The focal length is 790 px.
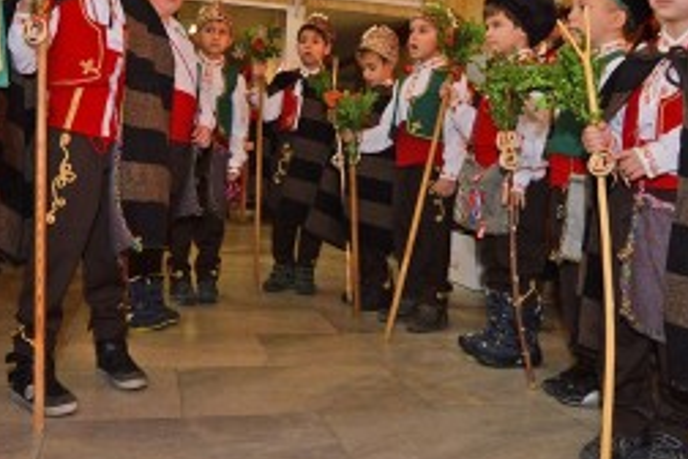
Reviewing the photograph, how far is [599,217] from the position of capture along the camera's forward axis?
2.60 m

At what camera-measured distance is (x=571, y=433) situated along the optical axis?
2828mm

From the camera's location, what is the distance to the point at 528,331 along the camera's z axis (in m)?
4.02

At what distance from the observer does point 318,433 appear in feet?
8.87

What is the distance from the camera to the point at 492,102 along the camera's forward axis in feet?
11.2

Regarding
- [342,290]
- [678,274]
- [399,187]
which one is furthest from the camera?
[342,290]

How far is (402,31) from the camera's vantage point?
422 inches

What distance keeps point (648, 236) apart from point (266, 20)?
329 inches

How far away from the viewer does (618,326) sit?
9.00ft

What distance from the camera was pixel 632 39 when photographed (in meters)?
3.36

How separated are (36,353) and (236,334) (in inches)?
61.2

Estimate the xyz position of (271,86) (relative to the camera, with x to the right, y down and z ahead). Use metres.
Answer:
(-0.59, -1.18, 6.33)

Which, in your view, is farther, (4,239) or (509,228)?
(509,228)

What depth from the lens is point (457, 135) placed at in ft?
13.7

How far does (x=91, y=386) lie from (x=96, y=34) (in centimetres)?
133

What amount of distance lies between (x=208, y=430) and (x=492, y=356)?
5.03 ft

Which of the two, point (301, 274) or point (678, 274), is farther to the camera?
point (301, 274)

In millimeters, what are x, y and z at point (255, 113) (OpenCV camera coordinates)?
(-702, -933, 6201)

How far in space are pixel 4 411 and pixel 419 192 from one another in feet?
8.13

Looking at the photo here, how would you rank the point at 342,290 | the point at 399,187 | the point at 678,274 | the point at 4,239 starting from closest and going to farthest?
the point at 678,274
the point at 4,239
the point at 399,187
the point at 342,290

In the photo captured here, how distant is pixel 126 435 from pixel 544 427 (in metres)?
1.41

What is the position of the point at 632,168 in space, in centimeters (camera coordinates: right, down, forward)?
(89, -20, 245)
